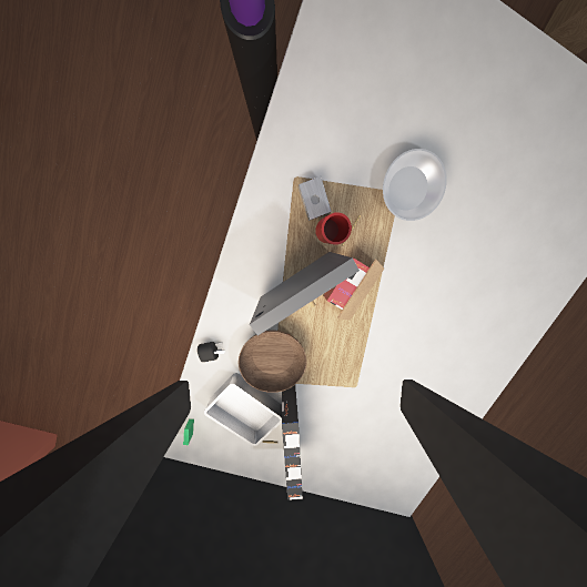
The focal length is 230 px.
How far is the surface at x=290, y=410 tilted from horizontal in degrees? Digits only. 90
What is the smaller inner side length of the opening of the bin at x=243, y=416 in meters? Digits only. 0.10
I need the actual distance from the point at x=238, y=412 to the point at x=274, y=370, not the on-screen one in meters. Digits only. 0.16
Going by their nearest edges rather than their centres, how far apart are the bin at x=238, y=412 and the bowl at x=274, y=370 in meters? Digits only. 0.02
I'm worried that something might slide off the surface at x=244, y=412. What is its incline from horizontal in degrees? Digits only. 0
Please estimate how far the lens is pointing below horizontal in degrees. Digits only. 77
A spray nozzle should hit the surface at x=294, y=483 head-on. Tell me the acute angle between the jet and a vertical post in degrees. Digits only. 0
